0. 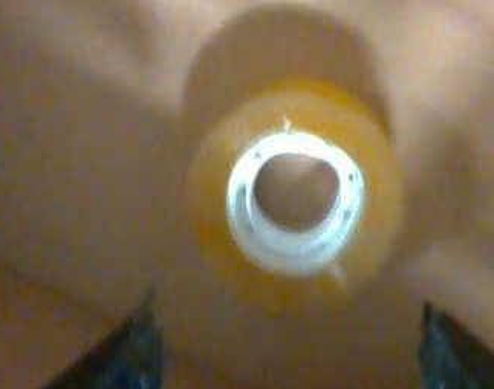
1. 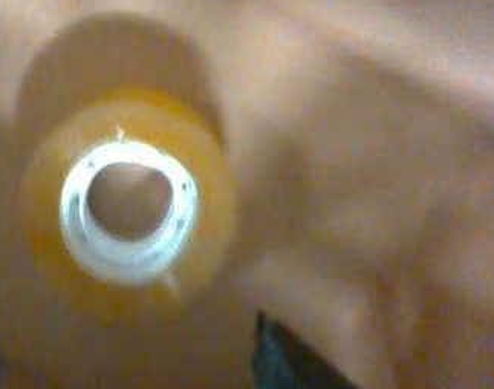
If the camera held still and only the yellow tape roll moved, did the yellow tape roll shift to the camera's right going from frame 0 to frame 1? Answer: no
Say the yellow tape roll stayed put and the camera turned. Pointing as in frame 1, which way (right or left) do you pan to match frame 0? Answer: left
